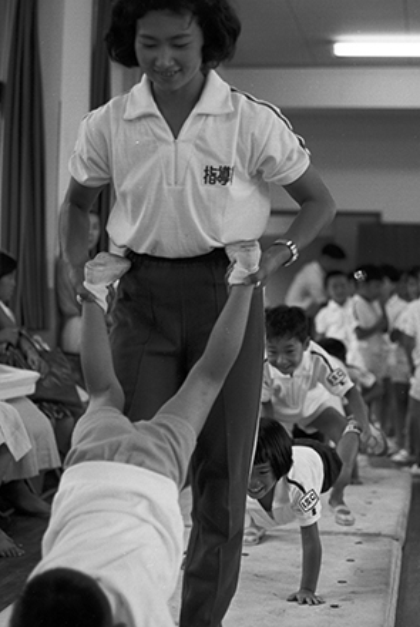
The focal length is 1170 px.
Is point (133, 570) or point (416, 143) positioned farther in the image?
point (416, 143)

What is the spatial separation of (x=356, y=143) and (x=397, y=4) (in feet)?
11.6

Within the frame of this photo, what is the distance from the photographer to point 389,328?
7754 mm

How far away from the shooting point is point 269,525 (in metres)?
3.38

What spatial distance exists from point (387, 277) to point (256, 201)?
6173mm

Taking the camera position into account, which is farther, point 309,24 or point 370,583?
point 309,24

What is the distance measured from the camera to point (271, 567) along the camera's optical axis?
333 centimetres

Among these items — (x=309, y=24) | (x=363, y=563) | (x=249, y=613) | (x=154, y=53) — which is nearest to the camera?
(x=154, y=53)

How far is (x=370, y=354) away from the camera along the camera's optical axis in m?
6.75

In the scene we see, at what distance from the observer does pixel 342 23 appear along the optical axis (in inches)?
283

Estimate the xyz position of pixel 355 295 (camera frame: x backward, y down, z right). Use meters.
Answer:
(-7.00, -0.11, 0.87)

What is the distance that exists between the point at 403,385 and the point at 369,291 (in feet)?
2.03

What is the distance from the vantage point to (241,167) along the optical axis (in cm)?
207

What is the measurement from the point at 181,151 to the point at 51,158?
362 cm

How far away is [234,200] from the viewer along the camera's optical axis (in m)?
2.06

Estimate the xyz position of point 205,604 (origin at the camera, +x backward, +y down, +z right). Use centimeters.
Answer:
(-225, 56, -1)

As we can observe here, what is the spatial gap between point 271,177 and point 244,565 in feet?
5.25

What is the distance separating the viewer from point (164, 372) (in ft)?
6.79

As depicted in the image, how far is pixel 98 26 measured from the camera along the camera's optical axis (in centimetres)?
543

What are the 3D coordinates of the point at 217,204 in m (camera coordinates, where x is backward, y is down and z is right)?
(-2.04, -0.19, 0.01)

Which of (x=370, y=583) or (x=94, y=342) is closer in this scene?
(x=94, y=342)

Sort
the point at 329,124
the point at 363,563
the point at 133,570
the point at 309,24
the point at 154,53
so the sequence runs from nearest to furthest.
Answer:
the point at 133,570
the point at 154,53
the point at 363,563
the point at 309,24
the point at 329,124

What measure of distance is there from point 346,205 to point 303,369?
6.58m
